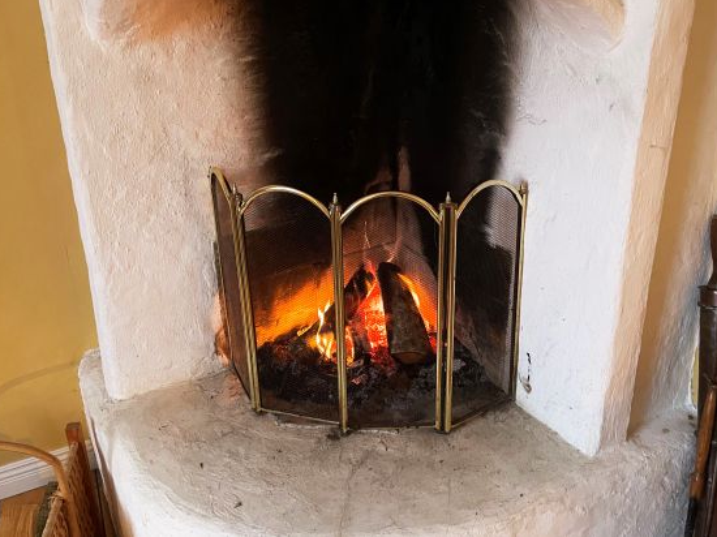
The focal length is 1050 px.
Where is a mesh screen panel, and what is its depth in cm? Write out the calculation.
Position in the image: (484, 300)
Edges: (476, 409), (494, 185)
Apparent span = √((494 − 476)² + (409 − 185)²) = 225 px
True span ≈ 57.5 cm
Depth = focal length × true span ÷ apparent span = 1050 × 57.5 ÷ 225 = 268.3 cm
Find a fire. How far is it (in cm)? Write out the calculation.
Position in the image: (356, 322)
Edges: (256, 329), (436, 316)
Apparent span = √((436 − 256)² + (329 − 316)²) = 180 px
True span ≈ 48.1 cm
Depth = focal length × true span ÷ apparent span = 1050 × 48.1 ÷ 180 = 280.6 cm
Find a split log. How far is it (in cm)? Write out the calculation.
Position in the image: (402, 318)
Edges: (385, 262), (416, 362)
Apparent span = √((416 − 385)² + (362 − 262)²) = 105 px
True span ≈ 27.7 cm
Depth = focal length × true span ÷ apparent span = 1050 × 27.7 ÷ 105 = 277.0 cm
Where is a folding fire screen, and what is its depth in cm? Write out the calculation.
Position in the image: (372, 304)
Edges: (220, 291), (518, 314)
Apparent span = √((518 − 220)² + (314 − 291)²) = 299 px
True span ≈ 76.4 cm
Depth = focal length × true span ÷ apparent span = 1050 × 76.4 ÷ 299 = 268.3 cm
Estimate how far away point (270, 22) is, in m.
2.525
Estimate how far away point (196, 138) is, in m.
2.567
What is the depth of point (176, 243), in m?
2.627
